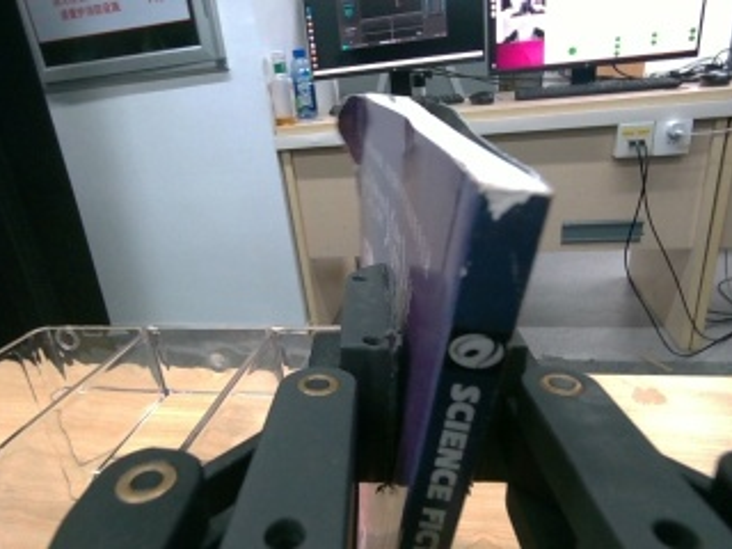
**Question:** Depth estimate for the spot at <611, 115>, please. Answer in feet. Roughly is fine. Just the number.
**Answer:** 4

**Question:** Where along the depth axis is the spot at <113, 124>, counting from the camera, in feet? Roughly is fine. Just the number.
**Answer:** 5

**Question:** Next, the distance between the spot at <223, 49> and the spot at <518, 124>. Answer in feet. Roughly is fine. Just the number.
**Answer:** 3

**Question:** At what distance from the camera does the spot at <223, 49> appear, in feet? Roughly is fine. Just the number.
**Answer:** 5

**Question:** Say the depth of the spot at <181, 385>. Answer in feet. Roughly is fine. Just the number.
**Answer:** 1

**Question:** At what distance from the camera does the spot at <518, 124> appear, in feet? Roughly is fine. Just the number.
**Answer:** 4

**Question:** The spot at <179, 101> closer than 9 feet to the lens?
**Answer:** Yes

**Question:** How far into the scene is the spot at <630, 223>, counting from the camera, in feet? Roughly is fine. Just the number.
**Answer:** 5

